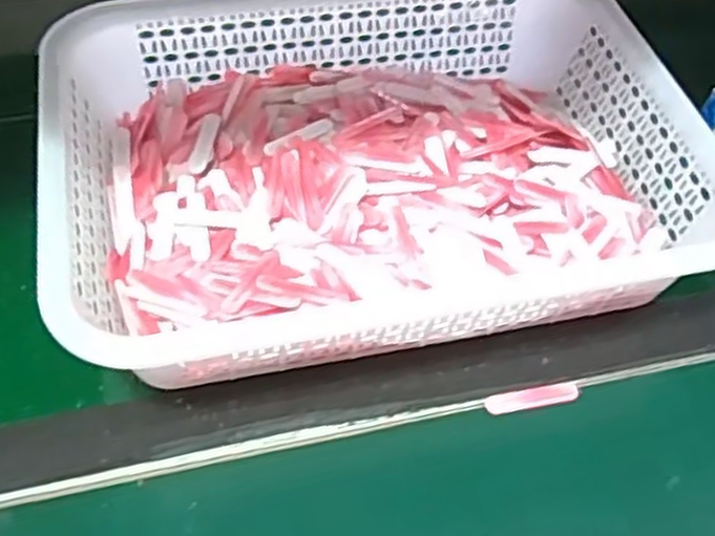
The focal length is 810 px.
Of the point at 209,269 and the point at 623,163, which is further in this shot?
the point at 623,163

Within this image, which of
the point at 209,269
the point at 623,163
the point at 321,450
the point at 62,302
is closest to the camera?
the point at 62,302

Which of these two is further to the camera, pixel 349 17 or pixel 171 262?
pixel 349 17

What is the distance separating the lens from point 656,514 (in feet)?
1.287

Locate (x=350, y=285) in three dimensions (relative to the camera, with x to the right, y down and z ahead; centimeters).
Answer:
(-0.4, 1.0, 44.5)

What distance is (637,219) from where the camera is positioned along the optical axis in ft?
1.573

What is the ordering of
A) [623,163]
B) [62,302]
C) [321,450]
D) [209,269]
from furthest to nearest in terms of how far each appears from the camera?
[623,163] → [209,269] → [321,450] → [62,302]

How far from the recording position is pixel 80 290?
385 millimetres

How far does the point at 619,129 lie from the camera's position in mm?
511

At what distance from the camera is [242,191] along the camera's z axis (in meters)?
0.486

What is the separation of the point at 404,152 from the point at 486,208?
0.209 ft

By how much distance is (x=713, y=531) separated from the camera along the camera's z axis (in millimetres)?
391

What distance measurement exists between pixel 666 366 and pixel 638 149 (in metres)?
0.138

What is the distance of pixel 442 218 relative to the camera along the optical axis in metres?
0.471

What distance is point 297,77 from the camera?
0.536 m

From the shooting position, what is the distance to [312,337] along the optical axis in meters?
0.402

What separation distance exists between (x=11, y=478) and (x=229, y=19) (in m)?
0.303

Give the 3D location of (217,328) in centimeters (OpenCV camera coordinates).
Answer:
(-7.0, 3.0, 40.8)

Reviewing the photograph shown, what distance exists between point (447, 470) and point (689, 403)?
141 millimetres

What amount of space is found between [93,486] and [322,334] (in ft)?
0.425

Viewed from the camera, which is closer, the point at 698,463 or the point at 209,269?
the point at 698,463

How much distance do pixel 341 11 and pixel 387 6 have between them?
31 millimetres

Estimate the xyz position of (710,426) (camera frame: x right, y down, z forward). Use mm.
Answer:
(188, 84, 426)
